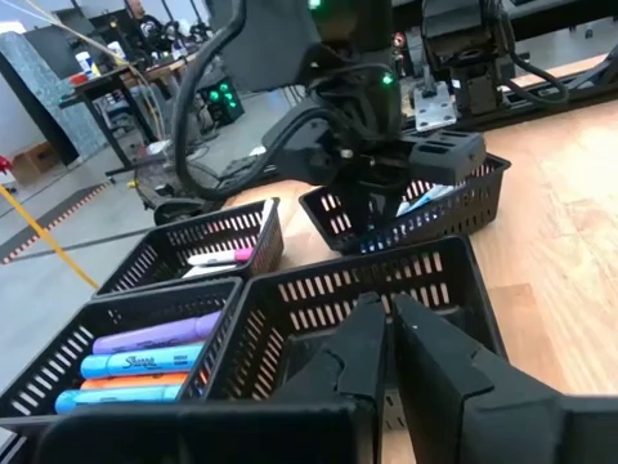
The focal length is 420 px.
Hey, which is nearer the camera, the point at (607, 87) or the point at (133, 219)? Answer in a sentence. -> That's the point at (607, 87).
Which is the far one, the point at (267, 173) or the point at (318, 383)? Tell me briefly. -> Looks like the point at (267, 173).
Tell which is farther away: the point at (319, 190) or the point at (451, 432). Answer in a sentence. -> The point at (319, 190) is the farther one.
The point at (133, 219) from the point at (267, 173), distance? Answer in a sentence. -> It comes to 2992 millimetres.
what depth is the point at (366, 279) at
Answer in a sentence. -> It's about 281 millimetres away.
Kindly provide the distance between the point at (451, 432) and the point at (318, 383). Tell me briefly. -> Straight line: 22 millimetres.
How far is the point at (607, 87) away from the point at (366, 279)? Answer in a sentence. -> It's about 380 millimetres.
